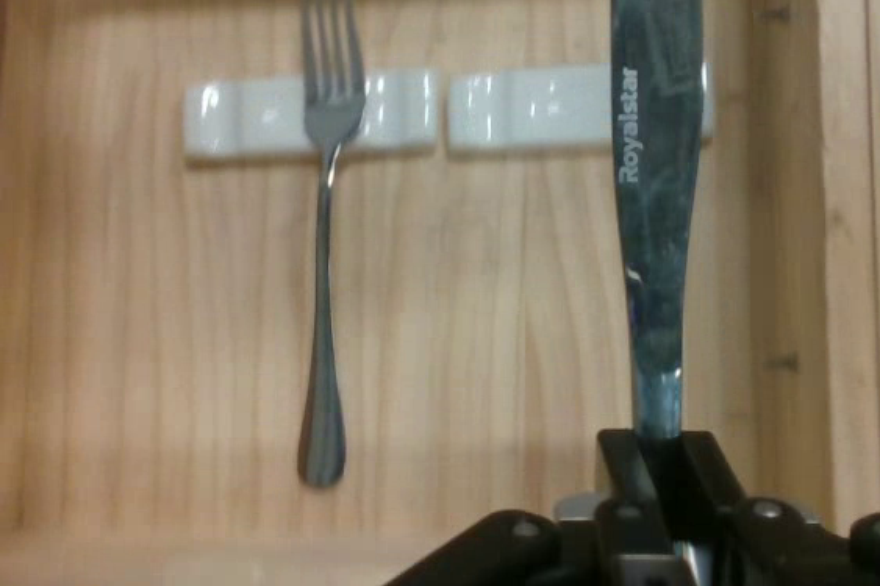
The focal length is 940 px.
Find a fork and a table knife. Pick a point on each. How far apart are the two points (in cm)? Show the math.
Fork: at (322, 422), depth: about 41.3 cm
Table knife: at (654, 172), depth: about 17.7 cm
Offset across the image: about 13.0 cm
Depth offset = 41.3 - 17.7 = 23.6 cm
Total distance = sqrt(offset across the image^2 + depth offset^2) = sqrt(13.0^2 + 23.6^2) = 26.9 cm
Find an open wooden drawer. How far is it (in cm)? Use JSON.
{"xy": [815, 250], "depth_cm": 32.9}
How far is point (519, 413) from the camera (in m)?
0.402
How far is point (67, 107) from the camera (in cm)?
44.3
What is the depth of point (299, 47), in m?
0.432
